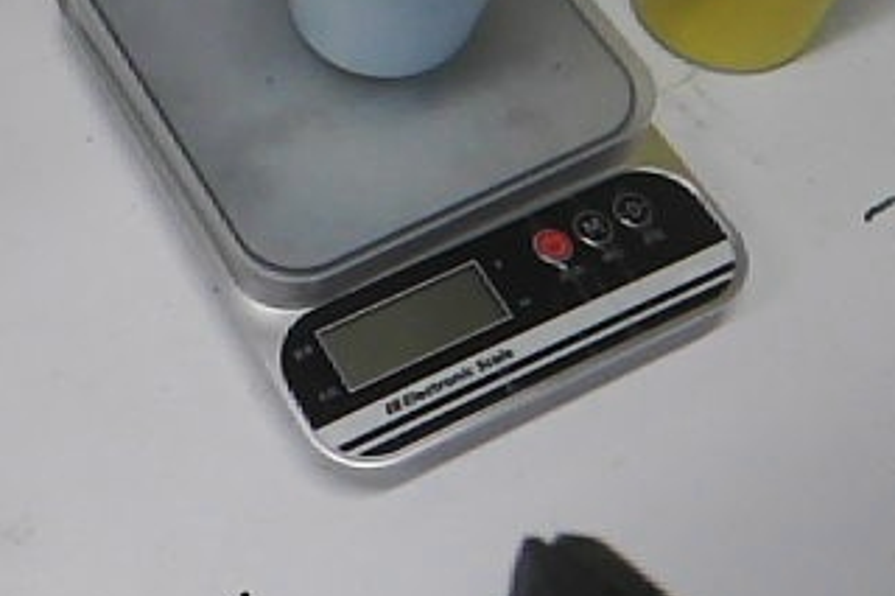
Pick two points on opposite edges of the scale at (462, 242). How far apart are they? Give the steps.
Actual size ≈ 14.6 cm
Opposite edges: (199, 236), (600, 13)
Size in the image = sqrt((600 - 199)^2 + (236 - 13)^2) = 459 px
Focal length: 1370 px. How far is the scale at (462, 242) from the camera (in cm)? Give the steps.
Depth = focal length * actual size / size in the image = 1370 * 14.6 / 459 = 43.6 cm
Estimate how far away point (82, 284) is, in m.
0.418
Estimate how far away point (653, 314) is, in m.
0.398
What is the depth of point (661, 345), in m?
0.416
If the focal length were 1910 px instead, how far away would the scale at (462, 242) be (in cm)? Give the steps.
Depth = focal length * actual size / size in the image = 1910 * 14.6 / 459 = 60.8 cm
